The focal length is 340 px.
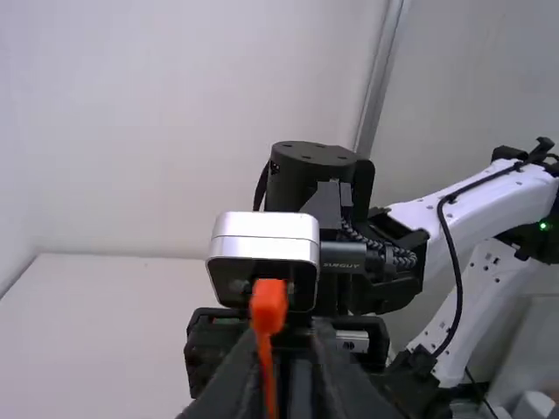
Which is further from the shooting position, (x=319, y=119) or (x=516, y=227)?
(x=319, y=119)

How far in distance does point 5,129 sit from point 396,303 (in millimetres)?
842

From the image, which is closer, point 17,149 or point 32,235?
point 17,149

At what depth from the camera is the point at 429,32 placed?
2.616 feet

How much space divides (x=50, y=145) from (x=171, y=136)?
0.270m

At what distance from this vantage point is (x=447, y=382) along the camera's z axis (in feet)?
1.428

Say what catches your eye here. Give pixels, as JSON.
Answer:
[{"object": "black cable plug", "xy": [343, 264]}]

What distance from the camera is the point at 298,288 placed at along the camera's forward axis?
0.140 metres

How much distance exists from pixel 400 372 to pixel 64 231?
842 mm

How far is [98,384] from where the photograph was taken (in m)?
0.566

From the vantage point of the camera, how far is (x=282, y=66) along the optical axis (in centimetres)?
80.0

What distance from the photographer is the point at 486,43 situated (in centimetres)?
82.7

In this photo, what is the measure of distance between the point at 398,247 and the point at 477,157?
85.2cm

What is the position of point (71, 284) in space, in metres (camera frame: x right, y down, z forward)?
(-0.477, 0.173, 0.786)

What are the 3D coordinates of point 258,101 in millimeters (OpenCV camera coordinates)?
(-50, -260, 824)

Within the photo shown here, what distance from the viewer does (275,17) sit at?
0.754 m

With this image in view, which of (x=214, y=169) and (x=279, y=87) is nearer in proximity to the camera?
(x=279, y=87)

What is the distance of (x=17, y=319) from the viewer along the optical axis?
0.669 meters
